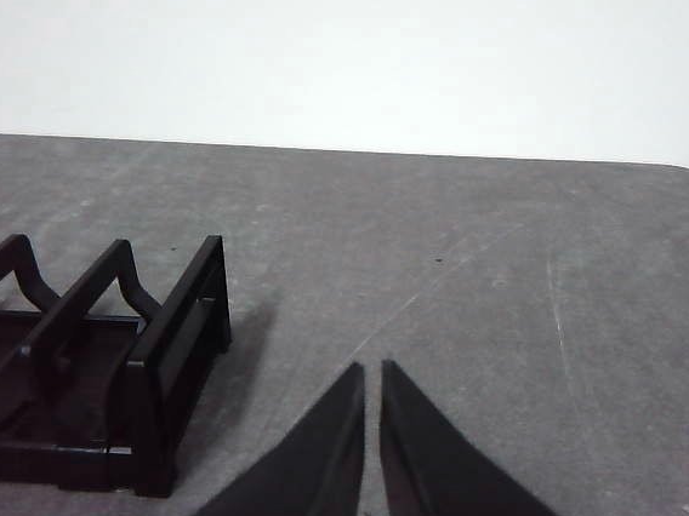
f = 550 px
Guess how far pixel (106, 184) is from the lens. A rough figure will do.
23 in
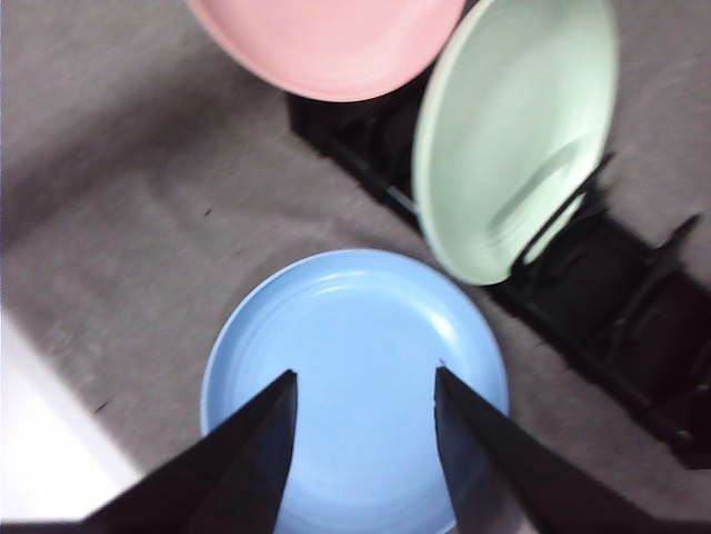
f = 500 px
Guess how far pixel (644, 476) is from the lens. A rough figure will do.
13 in
